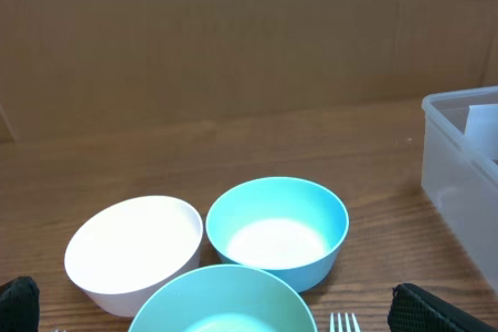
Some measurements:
Which of right or left would make the claim 'the teal cup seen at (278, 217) isn't on the gripper's ___' the truth, judging by the camera view?
=> left
If the gripper closed right now aiming at the teal cup, on which side of the gripper, from the camera's view, would the teal cup be left behind, right or left?
=> right
